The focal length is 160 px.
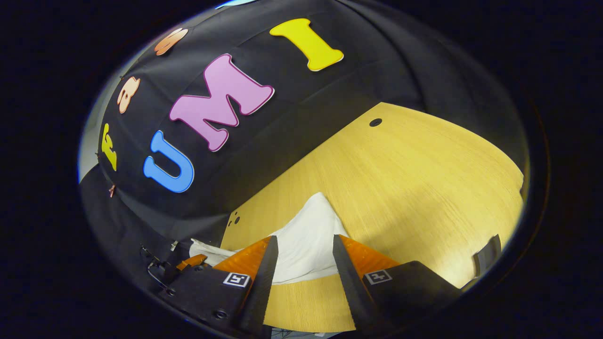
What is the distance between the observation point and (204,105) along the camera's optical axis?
43.0 cm

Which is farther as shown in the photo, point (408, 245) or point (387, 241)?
point (387, 241)

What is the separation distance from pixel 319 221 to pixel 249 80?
0.56 m

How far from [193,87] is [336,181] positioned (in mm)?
664

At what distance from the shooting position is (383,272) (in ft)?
0.21

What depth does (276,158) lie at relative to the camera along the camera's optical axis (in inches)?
26.53

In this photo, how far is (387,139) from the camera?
42.5cm

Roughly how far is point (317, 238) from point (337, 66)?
2.199 feet

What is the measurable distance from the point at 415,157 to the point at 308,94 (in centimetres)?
44.8

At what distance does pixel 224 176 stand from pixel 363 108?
0.75 meters

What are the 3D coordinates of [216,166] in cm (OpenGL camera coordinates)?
(-39.3, 3.6, -61.4)

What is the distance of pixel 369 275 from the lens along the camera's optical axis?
0.216 feet

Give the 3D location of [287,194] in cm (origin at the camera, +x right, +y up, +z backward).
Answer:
(-6.3, -9.3, -60.3)

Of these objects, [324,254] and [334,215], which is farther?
[334,215]

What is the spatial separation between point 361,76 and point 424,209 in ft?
2.02

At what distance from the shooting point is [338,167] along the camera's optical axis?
501 mm

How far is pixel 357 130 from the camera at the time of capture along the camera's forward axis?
582mm

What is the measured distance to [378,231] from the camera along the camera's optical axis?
0.850 ft

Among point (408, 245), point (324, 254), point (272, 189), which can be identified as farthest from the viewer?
point (272, 189)

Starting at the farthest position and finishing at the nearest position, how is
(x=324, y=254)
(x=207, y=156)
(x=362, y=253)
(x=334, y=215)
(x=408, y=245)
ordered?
(x=207, y=156) → (x=334, y=215) → (x=324, y=254) → (x=408, y=245) → (x=362, y=253)

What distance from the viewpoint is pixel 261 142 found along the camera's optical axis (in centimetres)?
60.1

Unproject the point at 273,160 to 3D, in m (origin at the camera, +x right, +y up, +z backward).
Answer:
(-0.131, 0.068, -0.678)

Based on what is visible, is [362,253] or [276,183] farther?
[276,183]
